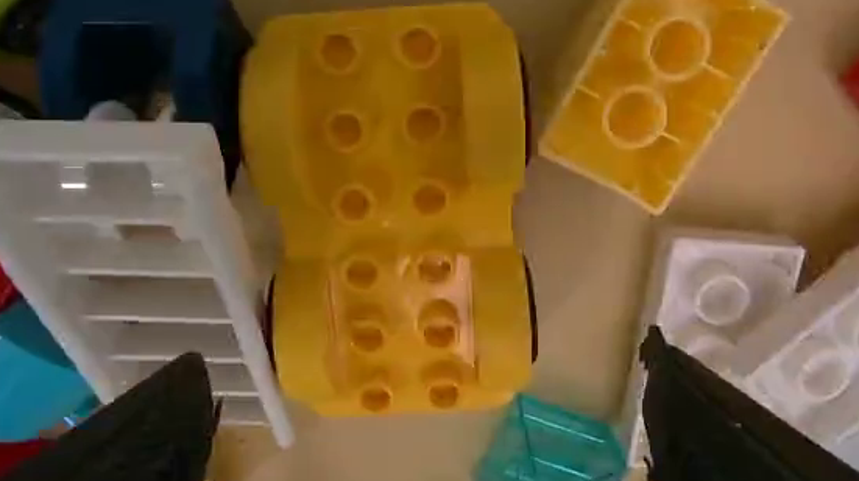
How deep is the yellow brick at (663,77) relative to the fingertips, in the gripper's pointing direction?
~5.0 centimeters
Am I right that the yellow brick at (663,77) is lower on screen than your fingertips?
no
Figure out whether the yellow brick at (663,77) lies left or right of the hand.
right
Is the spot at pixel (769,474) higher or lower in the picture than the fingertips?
lower
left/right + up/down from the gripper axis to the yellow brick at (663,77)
4.8 centimeters to the right, then 3.3 centimeters up
